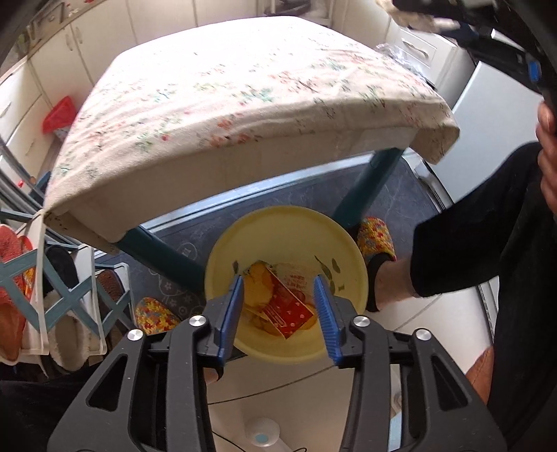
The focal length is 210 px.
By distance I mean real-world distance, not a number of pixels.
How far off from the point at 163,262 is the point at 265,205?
34.7 cm

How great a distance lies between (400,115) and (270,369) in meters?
0.54

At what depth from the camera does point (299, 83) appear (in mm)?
171

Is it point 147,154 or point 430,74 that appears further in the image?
point 430,74

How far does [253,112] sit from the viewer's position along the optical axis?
14.6 cm

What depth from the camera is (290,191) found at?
2.056ft

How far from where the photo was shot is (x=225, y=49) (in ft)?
0.77

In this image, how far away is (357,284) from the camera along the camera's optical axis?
11.09 inches

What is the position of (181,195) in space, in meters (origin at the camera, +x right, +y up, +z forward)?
(-0.089, 0.028, 0.183)

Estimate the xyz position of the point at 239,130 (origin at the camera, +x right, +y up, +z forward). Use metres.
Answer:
(-0.027, 0.069, 0.142)

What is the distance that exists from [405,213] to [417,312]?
31.6 centimetres

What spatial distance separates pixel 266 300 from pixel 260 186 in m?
0.36

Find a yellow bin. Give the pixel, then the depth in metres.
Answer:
[289,236], 0.361 metres

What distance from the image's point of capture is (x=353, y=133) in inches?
7.78

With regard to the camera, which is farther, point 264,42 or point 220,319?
point 264,42

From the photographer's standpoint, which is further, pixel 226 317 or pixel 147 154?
pixel 147 154

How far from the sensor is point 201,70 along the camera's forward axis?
19.5 centimetres

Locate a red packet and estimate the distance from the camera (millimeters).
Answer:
(287,308), 369 millimeters

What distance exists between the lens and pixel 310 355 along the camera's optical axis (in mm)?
223
